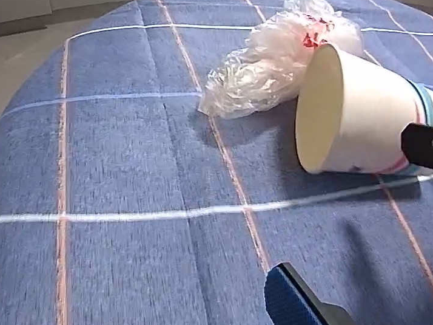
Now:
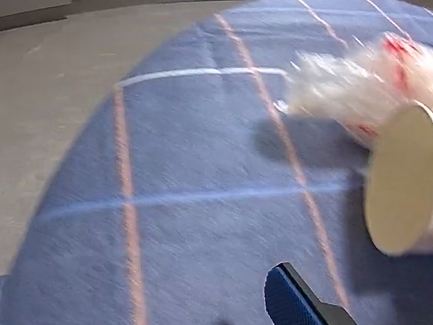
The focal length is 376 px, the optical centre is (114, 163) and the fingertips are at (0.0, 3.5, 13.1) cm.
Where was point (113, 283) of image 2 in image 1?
[47, 142]
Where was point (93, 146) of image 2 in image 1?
[44, 72]
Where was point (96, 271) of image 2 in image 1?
[36, 137]
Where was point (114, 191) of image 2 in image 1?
[56, 95]
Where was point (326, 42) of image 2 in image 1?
[242, 8]
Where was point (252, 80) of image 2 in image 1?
[171, 31]
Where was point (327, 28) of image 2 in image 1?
out of view
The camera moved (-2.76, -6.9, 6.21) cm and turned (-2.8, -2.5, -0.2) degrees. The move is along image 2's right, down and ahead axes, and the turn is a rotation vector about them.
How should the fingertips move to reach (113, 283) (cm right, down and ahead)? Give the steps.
Same point in image 1: (47, 142)
Lens distortion: small
Corrected for the turn = (47, 142) rotated by (2.8, 2.5, 0.2) degrees = (64, 124)
Disparity in y = 124 - 283 = -159 px
Pixels from centre = 124 - 163 = -39 px
Depth = (focal length · move down - pixels from centre · move ahead) / disparity = (376 · (-6.9) - (-39) · 6.21) / (-159) = (-2594.4 - (-242.19)) / (-159) = -2352.21 / (-159) = 14.8 cm
Right of the camera ≈ 0.0 cm
Down from the camera ≈ 4.9 cm
From the fingertips = (right, down, depth) - fingertips = (0.0, 4.9, 14.8) - (0.0, 3.5, 13.1) = (0.0, 1.4, 1.7) cm
If I closed now, would that point be between the fingertips? no
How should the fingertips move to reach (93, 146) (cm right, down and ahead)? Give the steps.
Same point in image 1: (44, 72)
Lens distortion: small
Corrected for the turn = (44, 72) rotated by (2.8, 2.5, 0.2) degrees = (60, 53)
Disparity in y = 53 - 146 = -93 px
Pixels from centre = 53 - 163 = -110 px
Depth = (focal length · move down - pixels from centre · move ahead) / disparity = (376 · (-6.9) - (-110) · 6.21) / (-93) = (-2594.4 - (-683.1)) / (-93) = -1911.3 / (-93) = 20.6 cm
Right of the camera = (x - centre x) · depth / focal length = (93 - 114) · 20.6 / 376 = -1.2 cm
Down from the camera = (y - centre y) · depth / focal length = (146 - 163) · 20.6 / 376 = -0.9 cm
From the fingertips = (right, down, depth) - fingertips = (-1.2, -0.9, 20.6) - (0.0, 3.5, 13.1) = (-1.2, -4.4, 7.5) cm
If I closed now, would that point be between the fingertips? no
